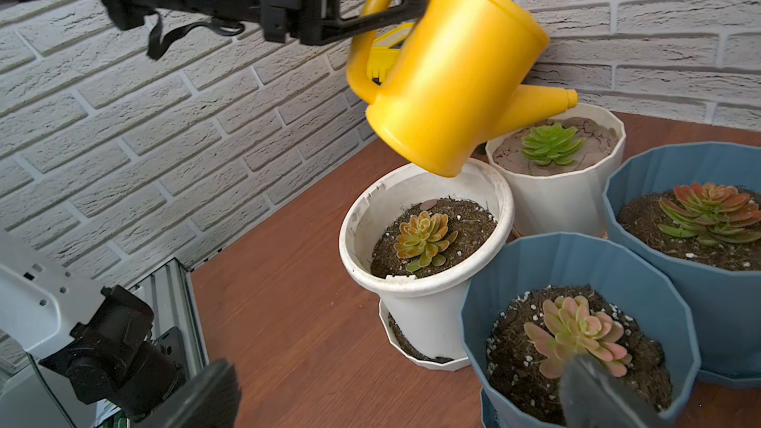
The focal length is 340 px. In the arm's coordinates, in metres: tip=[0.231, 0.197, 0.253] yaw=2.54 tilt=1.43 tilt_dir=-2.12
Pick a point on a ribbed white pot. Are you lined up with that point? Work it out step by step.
Ribbed white pot: pixel (554, 190)
Going straight down, the gripper lands: below the image
Gap right in the image: about 0.105 m
Gap up in the image: about 0.224 m
Image right, in the arm's axes = (cos(yaw), sin(yaw)) = (cos(2.54), sin(2.54)) = (-0.824, 0.566)
Image up, in the arm's axes = (-sin(yaw), cos(yaw)) = (-0.566, -0.824)
Move = gap right * image right + gap up * image up = 0.105 * (-0.824, 0.566) + 0.224 * (-0.566, -0.824) = (-0.213, -0.125) m
New position = tip + move = (0.231, 0.197) + (-0.213, -0.125) = (0.018, 0.072) m
Distance to move = sqrt((-0.213)^2 + (-0.125)^2) = 0.247 m
Lined up (within 0.02 m)? 0.247 >= 0.02, so no
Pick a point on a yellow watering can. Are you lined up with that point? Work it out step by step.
Yellow watering can: pixel (453, 68)
Going straight down, the gripper lands: below the image
Gap right in the image: about 0.039 m
Gap up in the image: about 0.178 m
Image right, in the arm's axes = (cos(yaw), sin(yaw)) = (cos(2.54), sin(2.54)) = (-0.824, 0.566)
Image up, in the arm's axes = (-sin(yaw), cos(yaw)) = (-0.566, -0.824)
Move = gap right * image right + gap up * image up = 0.039 * (-0.824, 0.566) + 0.178 * (-0.566, -0.824) = (-0.133, -0.125) m
New position = tip + move = (0.231, 0.197) + (-0.133, -0.125) = (0.098, 0.072) m
Distance to move = sqrt((-0.133)^2 + (-0.125)^2) = 0.183 m
Lined up (within 0.02 m)? 0.183 >= 0.02, so no
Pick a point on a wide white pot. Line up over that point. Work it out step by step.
Wide white pot: pixel (425, 301)
Going straight down, the gripper lands: below the image
Gap right in the image: about -0.031 m
Gap up in the image: about 0.129 m
Image right, in the arm's axes = (cos(yaw), sin(yaw)) = (cos(2.54), sin(2.54)) = (-0.824, 0.566)
Image up, in the arm's axes = (-sin(yaw), cos(yaw)) = (-0.566, -0.824)
Move = gap right * image right + gap up * image up = -0.031 * (-0.824, 0.566) + 0.129 * (-0.566, -0.824) = (-0.047, -0.124) m
New position = tip + move = (0.231, 0.197) + (-0.047, -0.124) = (0.184, 0.073) m
Distance to move = sqrt((-0.047)^2 + (-0.124)^2) = 0.133 m
Lined up already (within 0.02 m)? 0.133 >= 0.02, so no
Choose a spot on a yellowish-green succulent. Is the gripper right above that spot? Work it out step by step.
Yellowish-green succulent: pixel (422, 238)
Going straight down, the gripper lands: below the image
Gap right in the image: about -0.030 m
Gap up in the image: about 0.199 m
Image right, in the arm's axes = (cos(yaw), sin(yaw)) = (cos(2.54), sin(2.54)) = (-0.824, 0.566)
Image up, in the arm's axes = (-sin(yaw), cos(yaw)) = (-0.566, -0.824)
Move = gap right * image right + gap up * image up = -0.030 * (-0.824, 0.566) + 0.199 * (-0.566, -0.824) = (-0.088, -0.181) m
New position = tip + move = (0.231, 0.197) + (-0.088, -0.181) = (0.143, 0.016) m
Distance to move = sqrt((-0.088)^2 + (-0.181)^2) = 0.201 m
Lined up (within 0.02 m)? 0.201 >= 0.02, so no
